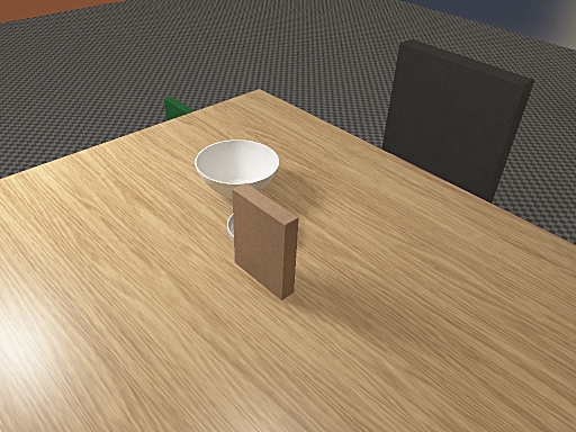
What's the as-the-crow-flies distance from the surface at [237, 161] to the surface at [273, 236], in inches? 13.7 inches.
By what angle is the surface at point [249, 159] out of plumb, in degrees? 34°.
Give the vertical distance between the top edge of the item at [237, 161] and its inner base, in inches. 2.5 inches.
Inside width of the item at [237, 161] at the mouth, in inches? 6.0 inches.
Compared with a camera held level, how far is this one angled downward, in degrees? 38°.
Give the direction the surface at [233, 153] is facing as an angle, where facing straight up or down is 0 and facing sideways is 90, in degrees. 60°.
